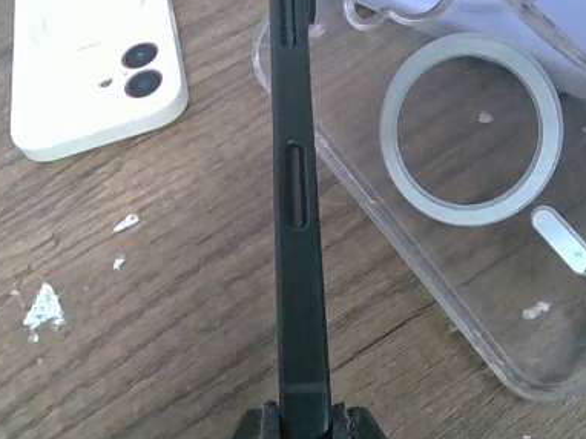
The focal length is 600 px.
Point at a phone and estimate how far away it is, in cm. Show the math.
Pixel: (98, 68)
Edges: (15, 50), (174, 19)
Size in pixels = √((174 - 15)² + (50 - 19)²) = 162 px
Actual size ≈ 7.6 cm
Depth = focal length · actual size / size in pixels = 600 · 7.6 / 162 = 28.1 cm
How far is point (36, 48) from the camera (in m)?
0.273
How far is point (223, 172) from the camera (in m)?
0.233
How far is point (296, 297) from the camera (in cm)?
9.6
